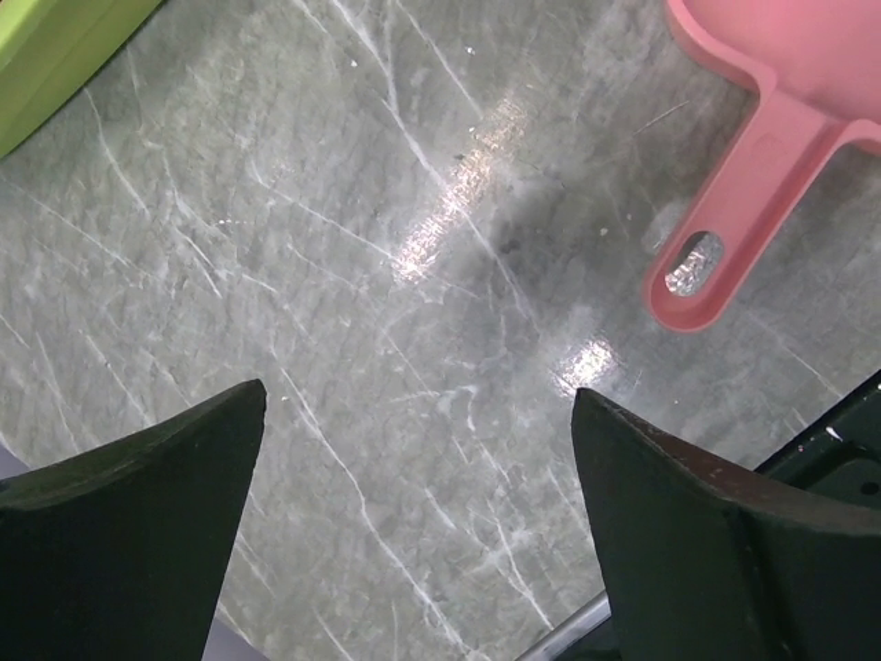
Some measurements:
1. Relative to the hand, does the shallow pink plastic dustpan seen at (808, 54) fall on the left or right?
Right.
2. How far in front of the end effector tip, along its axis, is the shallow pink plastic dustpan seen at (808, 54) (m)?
About 0.110m.
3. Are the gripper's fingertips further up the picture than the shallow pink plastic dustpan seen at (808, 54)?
No.
